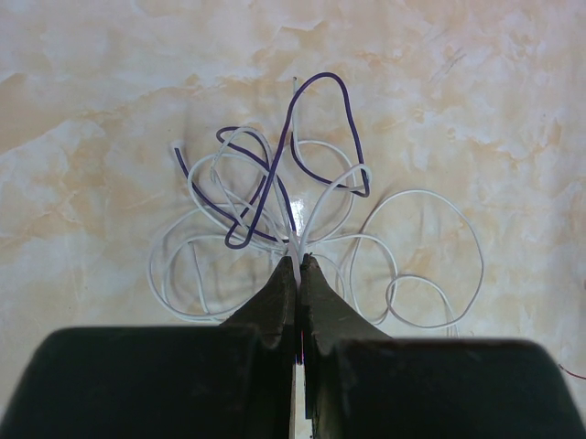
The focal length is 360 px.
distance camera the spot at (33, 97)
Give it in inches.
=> 5.9 in
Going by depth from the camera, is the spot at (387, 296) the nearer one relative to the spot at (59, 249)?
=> no
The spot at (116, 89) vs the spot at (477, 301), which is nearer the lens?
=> the spot at (116, 89)
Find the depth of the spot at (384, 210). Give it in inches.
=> 8.6 in
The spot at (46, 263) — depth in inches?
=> 6.0 in
